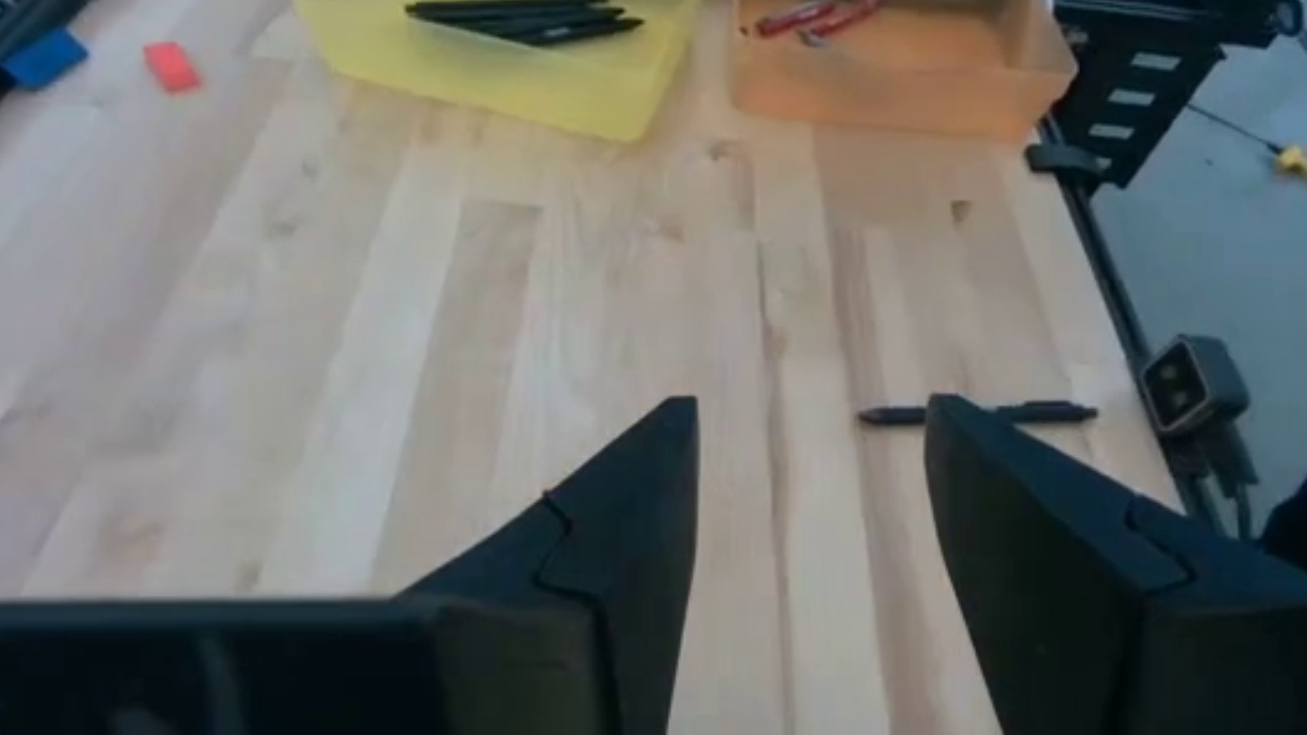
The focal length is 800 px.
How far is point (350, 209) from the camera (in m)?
0.493
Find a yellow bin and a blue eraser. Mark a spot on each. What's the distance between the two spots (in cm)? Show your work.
Yellow bin: at (585, 87), depth ≈ 53.3 cm
Blue eraser: at (58, 53), depth ≈ 53.0 cm
Offset across the image ≈ 35.3 cm
Depth offset = 53.3 - 53.0 = 0.3 cm
Straight-line distance = √(offset across the image² + depth offset²) = √(35.3² + 0.3²) = 35.3 cm
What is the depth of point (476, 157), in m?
0.536
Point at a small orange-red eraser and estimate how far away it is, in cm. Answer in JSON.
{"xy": [174, 70], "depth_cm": 54.1}
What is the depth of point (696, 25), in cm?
66.5
